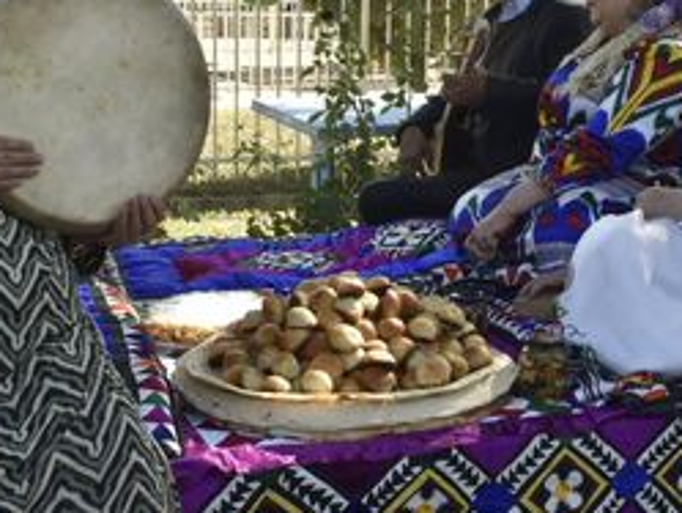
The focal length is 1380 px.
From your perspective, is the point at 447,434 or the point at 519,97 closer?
the point at 447,434

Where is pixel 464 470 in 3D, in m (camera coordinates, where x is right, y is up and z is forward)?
(0.26, -0.46, 2.95)

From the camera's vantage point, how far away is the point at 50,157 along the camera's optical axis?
2.45 metres

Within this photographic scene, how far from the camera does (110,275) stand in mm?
4122

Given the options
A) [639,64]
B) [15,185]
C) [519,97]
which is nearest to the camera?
[15,185]

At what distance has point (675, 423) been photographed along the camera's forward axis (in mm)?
3078

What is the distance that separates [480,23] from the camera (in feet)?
18.6

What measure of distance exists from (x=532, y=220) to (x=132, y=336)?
4.18 ft

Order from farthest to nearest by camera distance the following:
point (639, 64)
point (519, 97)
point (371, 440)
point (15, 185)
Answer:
point (519, 97), point (639, 64), point (371, 440), point (15, 185)

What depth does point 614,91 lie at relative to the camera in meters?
3.90

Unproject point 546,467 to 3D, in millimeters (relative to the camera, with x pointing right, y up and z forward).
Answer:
(450, -463, 3009)

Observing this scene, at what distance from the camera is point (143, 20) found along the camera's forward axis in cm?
260

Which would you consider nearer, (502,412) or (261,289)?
(502,412)

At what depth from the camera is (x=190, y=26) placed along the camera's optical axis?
2.59m

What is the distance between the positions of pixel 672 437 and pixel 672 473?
0.28 ft

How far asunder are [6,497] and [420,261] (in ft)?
7.34

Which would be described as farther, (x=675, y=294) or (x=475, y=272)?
(x=475, y=272)

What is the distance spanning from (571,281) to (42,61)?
4.92 feet

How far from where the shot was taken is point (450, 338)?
3.21 meters

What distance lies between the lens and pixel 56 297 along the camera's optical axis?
248 cm

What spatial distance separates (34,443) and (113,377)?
220 mm

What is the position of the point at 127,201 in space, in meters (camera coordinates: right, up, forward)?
(-0.39, 0.10, 2.58)

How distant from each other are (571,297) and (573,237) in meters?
0.63
